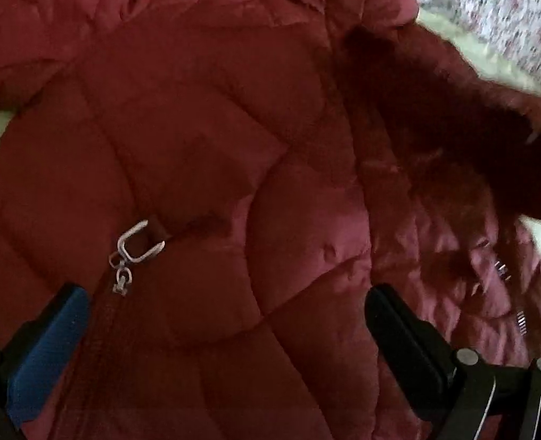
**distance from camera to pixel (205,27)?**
0.209 m

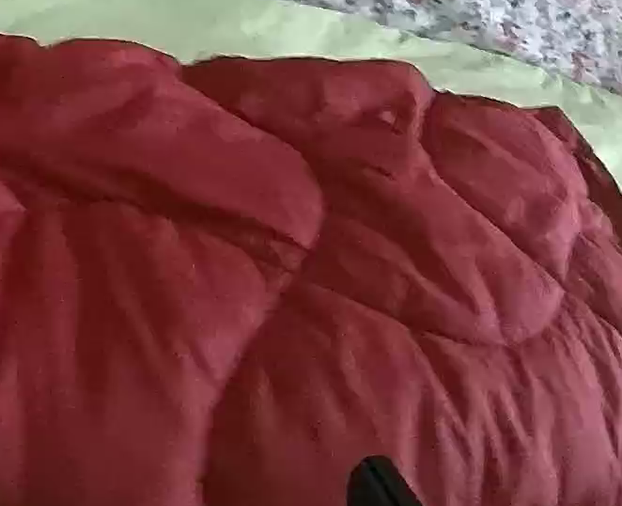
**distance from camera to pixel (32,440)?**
0.132 m

